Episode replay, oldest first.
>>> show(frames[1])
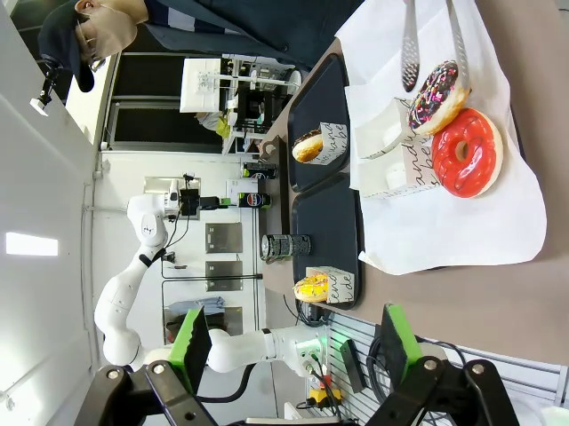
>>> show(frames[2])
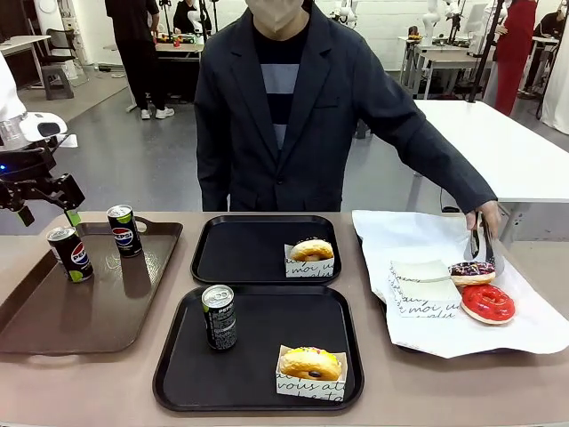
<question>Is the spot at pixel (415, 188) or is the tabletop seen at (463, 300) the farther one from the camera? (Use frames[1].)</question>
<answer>The spot at pixel (415, 188).</answer>
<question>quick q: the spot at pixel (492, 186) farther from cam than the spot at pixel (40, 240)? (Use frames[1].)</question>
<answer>No.</answer>
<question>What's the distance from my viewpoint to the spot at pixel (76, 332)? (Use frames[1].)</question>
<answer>Approximately 253.0 centimetres.</answer>
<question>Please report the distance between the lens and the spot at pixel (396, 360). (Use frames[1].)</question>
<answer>Approximately 10.5 centimetres.</answer>
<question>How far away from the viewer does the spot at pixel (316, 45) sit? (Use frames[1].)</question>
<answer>Approximately 71.6 centimetres.</answer>
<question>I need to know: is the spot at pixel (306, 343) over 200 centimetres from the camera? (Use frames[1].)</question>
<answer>No.</answer>
